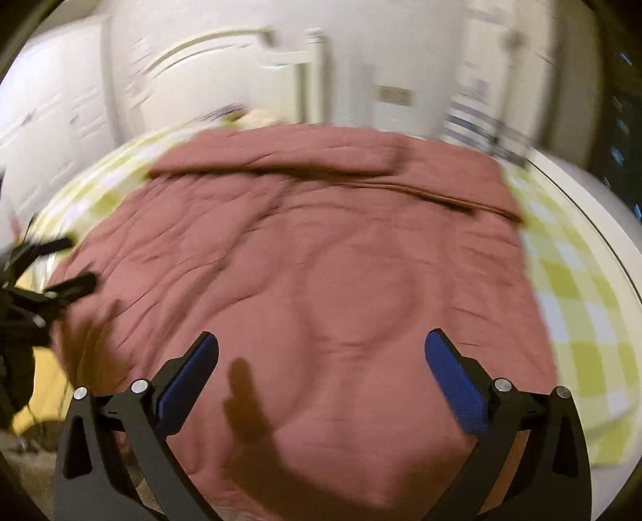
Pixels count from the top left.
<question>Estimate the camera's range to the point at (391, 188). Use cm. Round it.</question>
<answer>Roughly 25 cm from the viewpoint.</answer>
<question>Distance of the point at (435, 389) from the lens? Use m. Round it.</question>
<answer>Roughly 0.11 m.</answer>
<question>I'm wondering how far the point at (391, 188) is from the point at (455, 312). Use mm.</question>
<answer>Somewhere around 151 mm.</answer>
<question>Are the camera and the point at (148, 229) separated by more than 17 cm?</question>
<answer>Yes</answer>
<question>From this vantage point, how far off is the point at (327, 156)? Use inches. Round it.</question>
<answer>The camera is 10 in from the point at (327, 156).</answer>
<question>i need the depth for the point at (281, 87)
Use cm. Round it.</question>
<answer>About 104 cm.</answer>
